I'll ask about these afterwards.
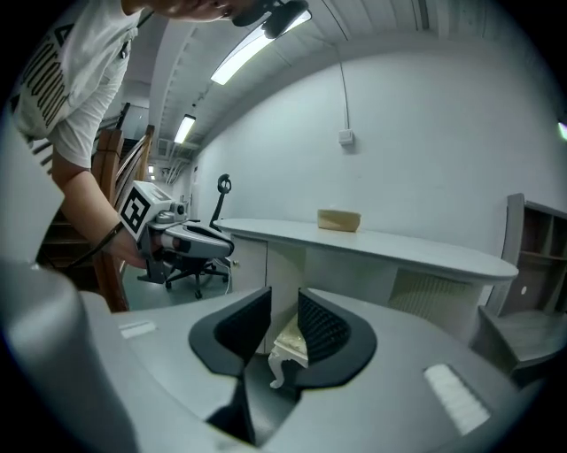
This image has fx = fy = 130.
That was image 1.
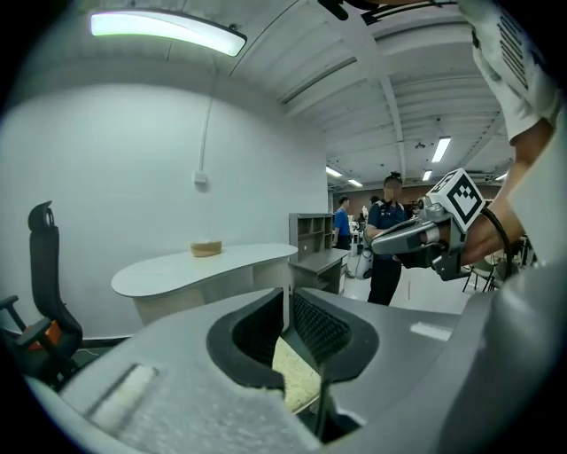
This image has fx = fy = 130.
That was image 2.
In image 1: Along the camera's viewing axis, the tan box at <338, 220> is 22.7 in out.
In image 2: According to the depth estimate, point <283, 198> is 60.7 in from the camera.
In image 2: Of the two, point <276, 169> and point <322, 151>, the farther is point <322, 151>.
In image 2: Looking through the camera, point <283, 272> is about 37.2 in away.
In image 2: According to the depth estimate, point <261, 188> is 52.6 in from the camera.
